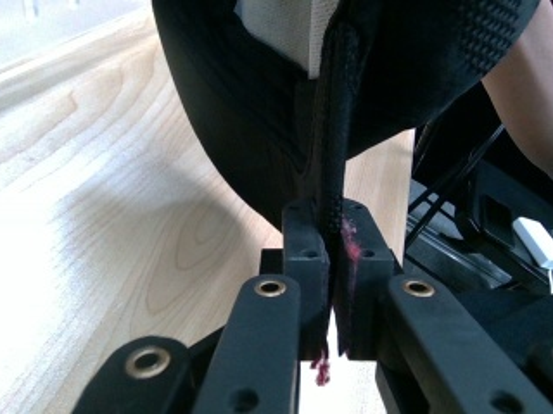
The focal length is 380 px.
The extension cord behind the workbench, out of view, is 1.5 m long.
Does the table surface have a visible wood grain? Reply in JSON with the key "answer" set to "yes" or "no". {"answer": "yes"}
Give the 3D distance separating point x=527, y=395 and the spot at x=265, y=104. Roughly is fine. 4 inches
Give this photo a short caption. Gripper holding a black fabric item
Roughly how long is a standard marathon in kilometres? A standard marathon is about 42.2 kilometres long.
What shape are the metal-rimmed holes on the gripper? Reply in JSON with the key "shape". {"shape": "round"}
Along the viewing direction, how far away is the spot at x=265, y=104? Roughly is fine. 5 inches
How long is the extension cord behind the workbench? 1.5 m
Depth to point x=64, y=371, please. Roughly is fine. 6 inches
